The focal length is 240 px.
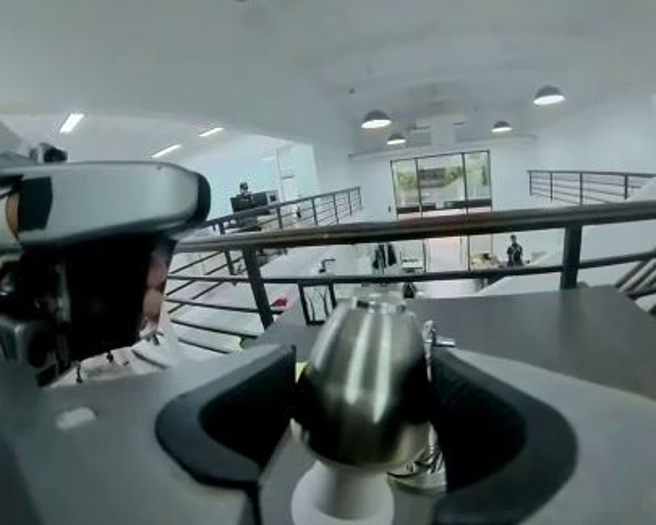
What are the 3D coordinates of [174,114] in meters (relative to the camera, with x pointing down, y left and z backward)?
(-1.485, 1.689, -2.120)

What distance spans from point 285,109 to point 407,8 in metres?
2.43

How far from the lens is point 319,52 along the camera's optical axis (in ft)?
10.02

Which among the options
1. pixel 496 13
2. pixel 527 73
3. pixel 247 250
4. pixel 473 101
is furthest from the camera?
pixel 473 101

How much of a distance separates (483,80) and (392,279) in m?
5.71

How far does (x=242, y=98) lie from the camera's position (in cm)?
279.5

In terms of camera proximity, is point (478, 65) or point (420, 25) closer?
point (420, 25)

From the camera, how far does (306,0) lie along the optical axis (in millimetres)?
1937

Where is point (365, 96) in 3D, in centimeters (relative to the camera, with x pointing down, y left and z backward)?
(-357.8, -72.6, -446.7)

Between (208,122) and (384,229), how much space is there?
2.82m

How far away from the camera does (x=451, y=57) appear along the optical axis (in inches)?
120.94

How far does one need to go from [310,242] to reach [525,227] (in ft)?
2.69

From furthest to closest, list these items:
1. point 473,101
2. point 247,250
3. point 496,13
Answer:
1. point 473,101
2. point 496,13
3. point 247,250

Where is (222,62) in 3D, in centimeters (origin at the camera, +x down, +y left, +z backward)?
(-235.1, 138.1, -230.4)

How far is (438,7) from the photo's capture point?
1.93 metres

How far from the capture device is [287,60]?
314.6 centimetres

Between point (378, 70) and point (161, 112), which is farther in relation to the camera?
point (378, 70)

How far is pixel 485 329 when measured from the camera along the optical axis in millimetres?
584

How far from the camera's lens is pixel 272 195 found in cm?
430.4

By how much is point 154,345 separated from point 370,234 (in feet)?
7.10

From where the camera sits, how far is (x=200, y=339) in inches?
73.45

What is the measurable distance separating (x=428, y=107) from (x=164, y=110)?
18.111ft
